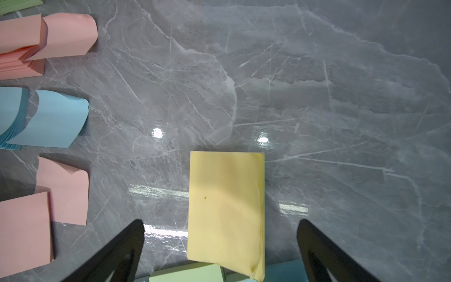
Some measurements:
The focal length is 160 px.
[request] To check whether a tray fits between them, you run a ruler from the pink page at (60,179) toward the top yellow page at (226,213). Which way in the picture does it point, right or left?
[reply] Right.
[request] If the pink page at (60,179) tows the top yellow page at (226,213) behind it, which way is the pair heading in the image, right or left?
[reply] Left.
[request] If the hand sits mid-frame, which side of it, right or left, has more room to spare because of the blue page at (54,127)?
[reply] Right.
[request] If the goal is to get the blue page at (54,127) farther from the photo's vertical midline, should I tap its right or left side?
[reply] Right.
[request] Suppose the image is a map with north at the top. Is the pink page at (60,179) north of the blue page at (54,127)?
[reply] No.
